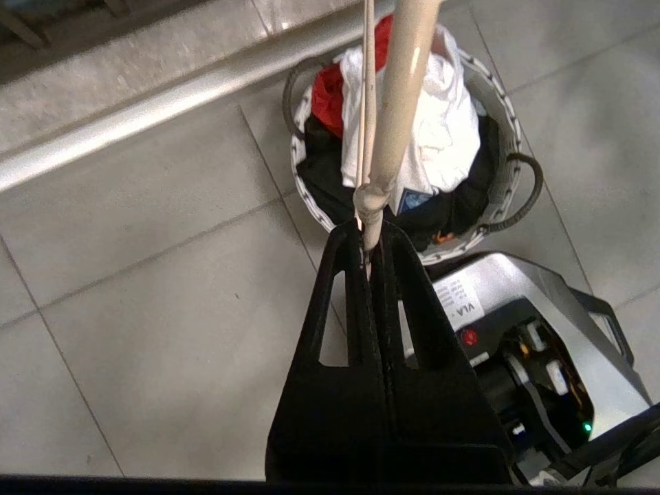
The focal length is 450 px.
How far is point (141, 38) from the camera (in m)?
0.733
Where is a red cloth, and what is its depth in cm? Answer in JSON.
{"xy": [327, 97], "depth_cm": 70.3}
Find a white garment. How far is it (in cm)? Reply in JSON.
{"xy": [443, 145], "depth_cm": 59.1}
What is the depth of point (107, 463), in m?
1.025
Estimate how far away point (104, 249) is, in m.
1.010
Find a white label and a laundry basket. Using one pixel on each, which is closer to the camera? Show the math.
White label: at (455, 291), depth ≈ 82.2 cm
Laundry basket: at (486, 90), depth ≈ 74.3 cm
Comparison: 74.3 < 82.2
Answer: laundry basket
